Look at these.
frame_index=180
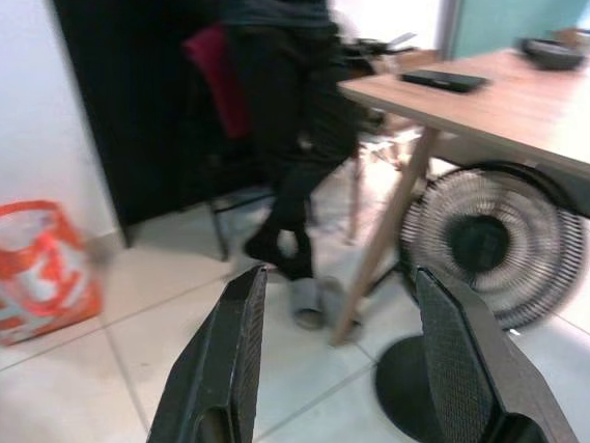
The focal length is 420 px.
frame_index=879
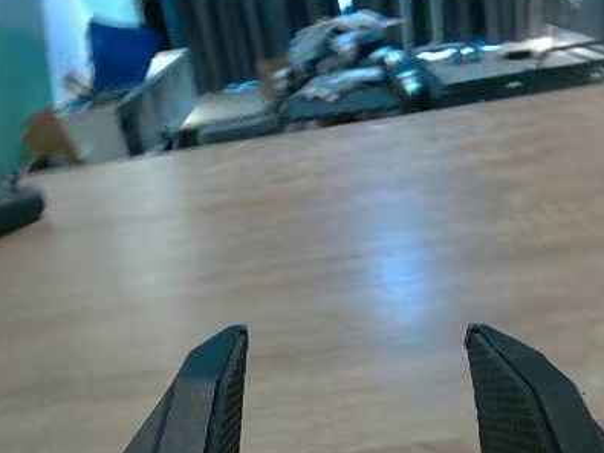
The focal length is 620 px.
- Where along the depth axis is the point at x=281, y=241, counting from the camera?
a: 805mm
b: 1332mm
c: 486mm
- c: 486mm
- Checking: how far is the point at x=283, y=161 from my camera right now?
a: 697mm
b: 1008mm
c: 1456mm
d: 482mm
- a: 697mm
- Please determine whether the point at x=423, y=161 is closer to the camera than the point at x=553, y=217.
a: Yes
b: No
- b: No
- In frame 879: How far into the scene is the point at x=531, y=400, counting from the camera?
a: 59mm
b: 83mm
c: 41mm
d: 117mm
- b: 83mm
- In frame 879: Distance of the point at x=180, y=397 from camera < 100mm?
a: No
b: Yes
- b: Yes
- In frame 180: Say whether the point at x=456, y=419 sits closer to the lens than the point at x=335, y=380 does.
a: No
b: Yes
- b: Yes
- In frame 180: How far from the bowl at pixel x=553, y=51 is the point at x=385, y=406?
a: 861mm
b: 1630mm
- a: 861mm
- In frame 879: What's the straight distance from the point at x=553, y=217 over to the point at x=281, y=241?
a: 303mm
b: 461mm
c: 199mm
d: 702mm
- c: 199mm
